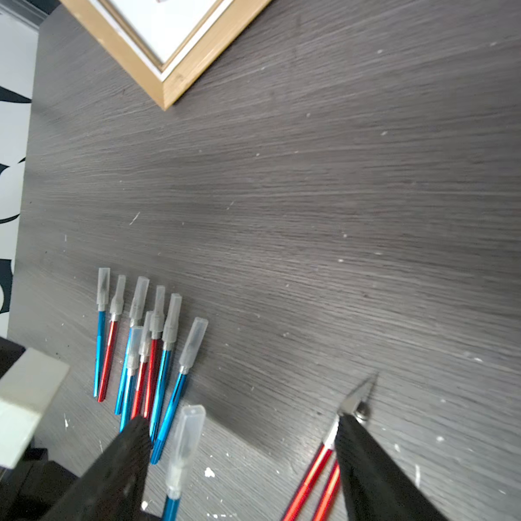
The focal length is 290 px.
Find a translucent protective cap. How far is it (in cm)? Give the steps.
Position in the image: (199, 324)
Opposite edges: (181, 372), (202, 318)
Size in the image = √((202 - 181)² + (372 - 318)²) = 58 px
Actual size ≈ 4.8 cm
Distance = focal length × actual size / size in the image = 290 × 4.8 / 58 = 24.0 cm
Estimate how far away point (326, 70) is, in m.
0.19
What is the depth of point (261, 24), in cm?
22.8
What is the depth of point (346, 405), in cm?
17.0
